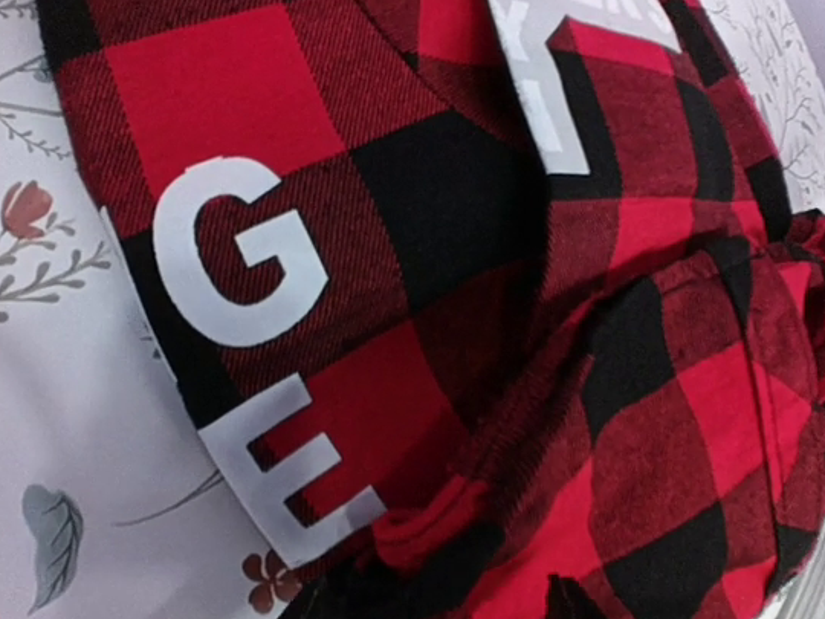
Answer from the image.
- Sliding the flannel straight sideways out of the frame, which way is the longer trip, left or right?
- Left.
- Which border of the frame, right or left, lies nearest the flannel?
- Right.
